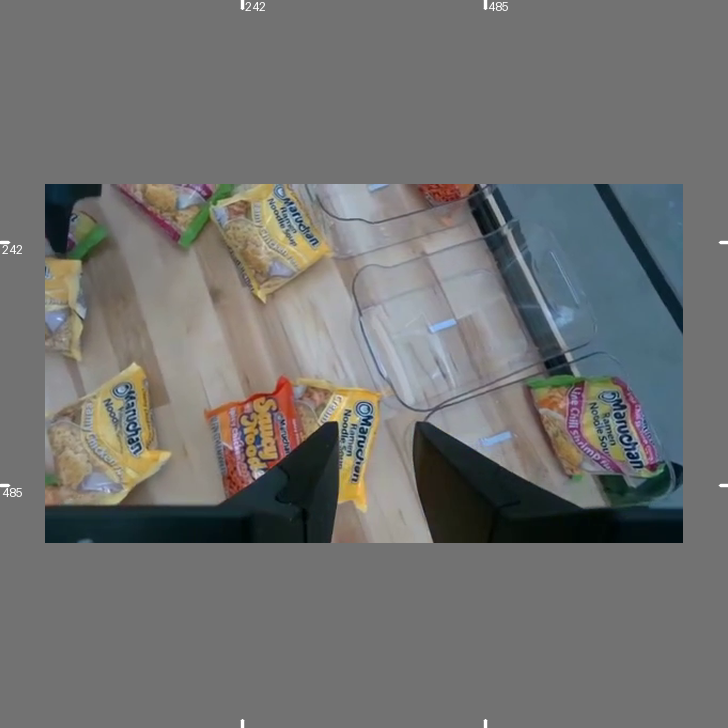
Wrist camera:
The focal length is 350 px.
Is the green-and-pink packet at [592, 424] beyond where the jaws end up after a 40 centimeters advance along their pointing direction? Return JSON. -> {"answer": false}
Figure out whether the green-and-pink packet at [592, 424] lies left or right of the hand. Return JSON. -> {"answer": "right"}
